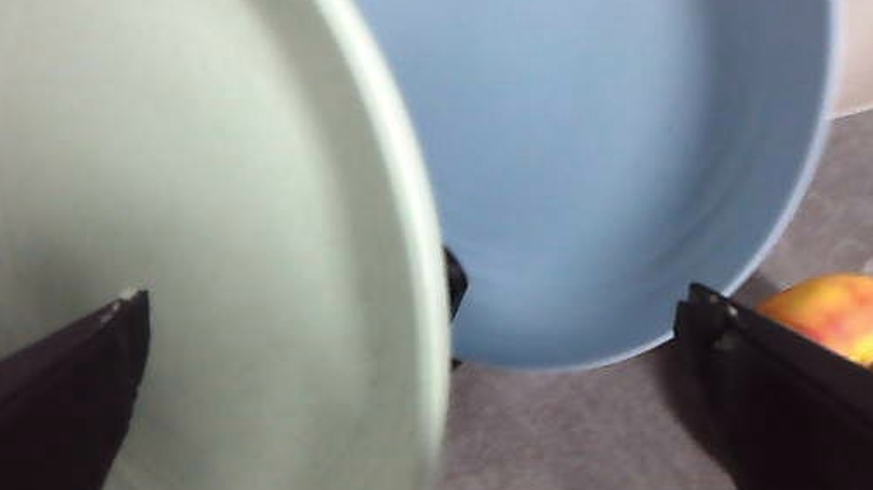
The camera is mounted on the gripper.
wrist image vertical delta from the gripper axis to the blue plate at x=579, y=51 = 20 millimeters up.
the green plate at x=148, y=174 L/R of the gripper = Left.
sideways alignment to the blue plate at x=579, y=51 = 47 millimeters right.
